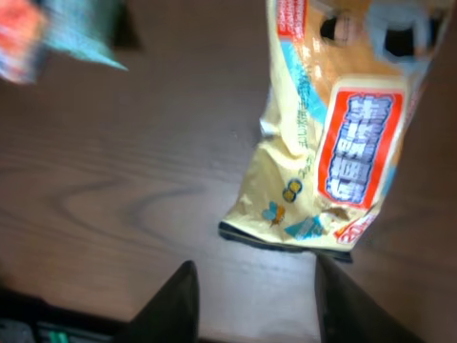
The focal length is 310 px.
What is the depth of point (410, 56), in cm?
18.1
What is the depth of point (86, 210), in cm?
33.8
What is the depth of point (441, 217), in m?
0.260
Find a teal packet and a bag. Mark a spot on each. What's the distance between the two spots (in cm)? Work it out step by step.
Teal packet: at (83, 18), depth ≈ 22.3 cm
Bag: at (353, 47), depth ≈ 17.4 cm
Difference in the image plane ≈ 18.4 cm
Depth difference = 22.3 - 17.4 = 4.9 cm
Straight-line distance = sqrt(difference in the image plane^2 + depth difference^2) = sqrt(18.4^2 + 4.9^2) = 19.0 cm
